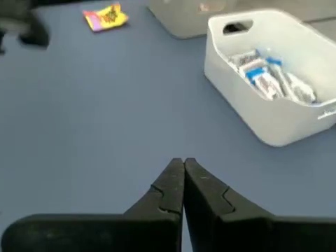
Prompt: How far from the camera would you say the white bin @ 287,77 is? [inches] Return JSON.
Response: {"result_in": 13.1}

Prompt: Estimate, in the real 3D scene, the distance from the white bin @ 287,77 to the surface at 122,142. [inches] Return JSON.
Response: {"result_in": 9.9}

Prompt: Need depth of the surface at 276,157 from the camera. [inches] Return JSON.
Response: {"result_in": 10.7}

